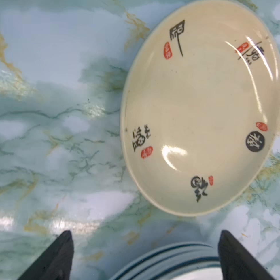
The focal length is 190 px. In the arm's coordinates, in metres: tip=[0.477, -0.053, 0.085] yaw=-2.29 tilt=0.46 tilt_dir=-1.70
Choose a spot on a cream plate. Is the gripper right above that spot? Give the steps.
Cream plate: pixel (200, 107)
Spot straight below the gripper: (109, 181)
Error right in the image: about 0.082 m
Error up in the image: about 0.052 m
Image right, in the arm's axes = (cos(yaw), sin(yaw)) = (cos(-2.29), sin(-2.29)) = (-0.659, -0.752)
Image up, in the arm's axes = (-sin(yaw), cos(yaw)) = (0.752, -0.659)
Move = error right * image right + error up * image up = 0.082 * (-0.659, -0.752) + 0.052 * (0.752, -0.659) = (-0.015, -0.096) m
Goal = tip + move = (0.477, -0.053) + (-0.015, -0.096) = (0.462, -0.149) m
Distance to move = sqrt((-0.015)^2 + (-0.096)^2) = 0.097 m
Lined up (within 0.02 m)? 0.097 >= 0.02, so no
